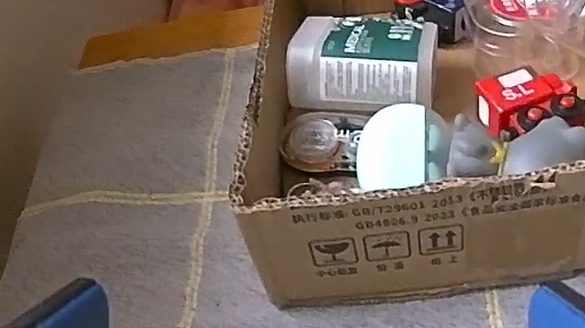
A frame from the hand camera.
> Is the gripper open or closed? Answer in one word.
Open
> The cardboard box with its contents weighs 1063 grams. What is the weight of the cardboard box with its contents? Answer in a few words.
1063 grams
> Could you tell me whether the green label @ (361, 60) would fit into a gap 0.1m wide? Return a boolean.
True
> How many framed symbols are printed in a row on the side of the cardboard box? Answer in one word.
Three
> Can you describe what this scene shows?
An open cardboard box sits on a grey cloth with pale yellow lines. Inside it are a white container with a green label, a red toy vehicle, a pale rounded object, a grey figure and some clear plastic items. Two blue gripper tips show at the bottom corners of the photo.
